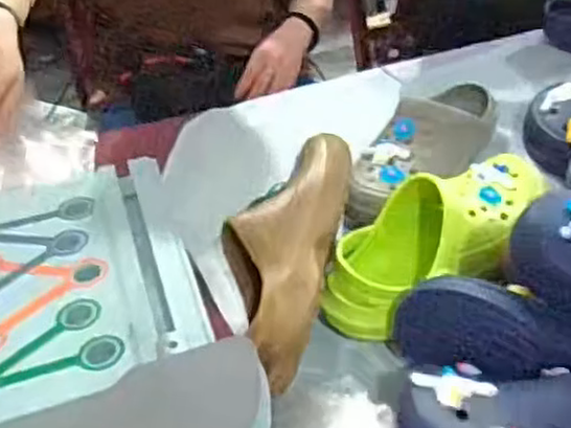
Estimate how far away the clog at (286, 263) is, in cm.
70.2
